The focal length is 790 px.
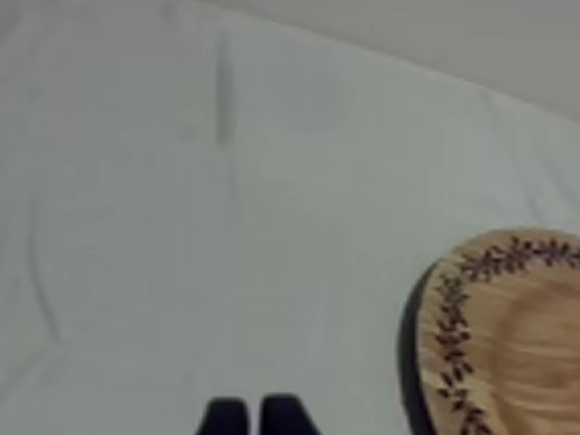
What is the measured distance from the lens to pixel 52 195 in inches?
16.47

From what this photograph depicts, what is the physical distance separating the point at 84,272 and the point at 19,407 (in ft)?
0.287

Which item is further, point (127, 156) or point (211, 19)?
point (211, 19)

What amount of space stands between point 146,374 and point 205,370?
0.093ft

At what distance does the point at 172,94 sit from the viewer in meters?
0.528

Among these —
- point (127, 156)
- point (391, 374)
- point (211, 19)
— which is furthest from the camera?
point (211, 19)

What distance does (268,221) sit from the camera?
457mm

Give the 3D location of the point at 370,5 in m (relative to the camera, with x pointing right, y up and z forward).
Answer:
(0.070, 0.183, 0.661)

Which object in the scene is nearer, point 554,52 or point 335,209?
point 335,209

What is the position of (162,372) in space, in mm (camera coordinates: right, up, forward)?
(-57, -70, 349)

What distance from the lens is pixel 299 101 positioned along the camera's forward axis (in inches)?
22.66

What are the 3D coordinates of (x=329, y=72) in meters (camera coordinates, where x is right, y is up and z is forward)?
(0.032, 0.116, 0.627)

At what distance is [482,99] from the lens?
68.4cm

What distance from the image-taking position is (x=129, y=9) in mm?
606

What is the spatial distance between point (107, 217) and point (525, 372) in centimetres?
24.3

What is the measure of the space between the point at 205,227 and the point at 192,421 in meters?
0.130

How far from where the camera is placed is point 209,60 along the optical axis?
22.82 inches

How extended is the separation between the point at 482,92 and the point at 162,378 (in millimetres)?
457

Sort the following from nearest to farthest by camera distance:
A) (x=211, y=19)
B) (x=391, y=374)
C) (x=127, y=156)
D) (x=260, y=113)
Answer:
(x=391, y=374) → (x=127, y=156) → (x=260, y=113) → (x=211, y=19)

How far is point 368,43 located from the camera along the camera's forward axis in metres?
0.682

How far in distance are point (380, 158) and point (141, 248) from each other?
207 millimetres

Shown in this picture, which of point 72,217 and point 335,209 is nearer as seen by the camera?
point 72,217

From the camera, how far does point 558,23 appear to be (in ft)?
2.195
